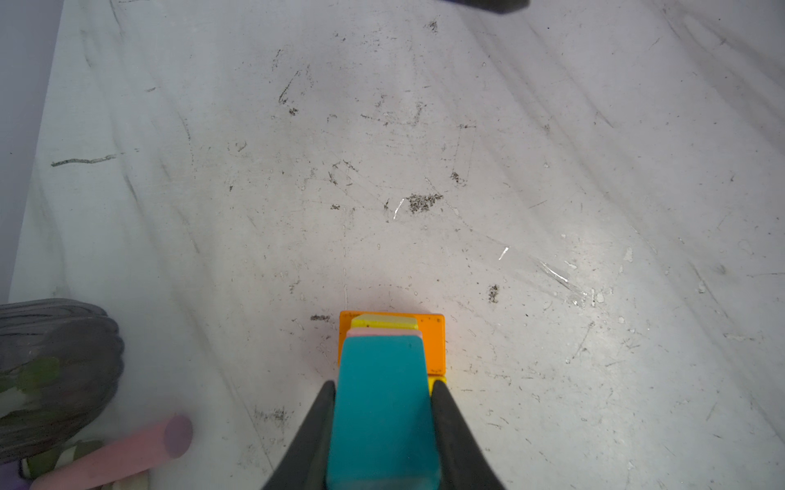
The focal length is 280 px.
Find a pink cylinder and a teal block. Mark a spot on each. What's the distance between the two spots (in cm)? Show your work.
Pink cylinder: pixel (159, 443), depth ~ 18.9 cm
Teal block: pixel (364, 453), depth ~ 7.2 cm
Offset across the image ~ 16.8 cm
Depth offset = 18.9 - 7.2 = 11.7 cm
Distance = sqrt(offset across the image**2 + depth offset**2) = sqrt(16.8**2 + 11.7**2) = 20.5 cm
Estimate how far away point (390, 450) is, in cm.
7.3
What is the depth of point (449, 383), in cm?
19.6
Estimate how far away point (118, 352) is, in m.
0.22
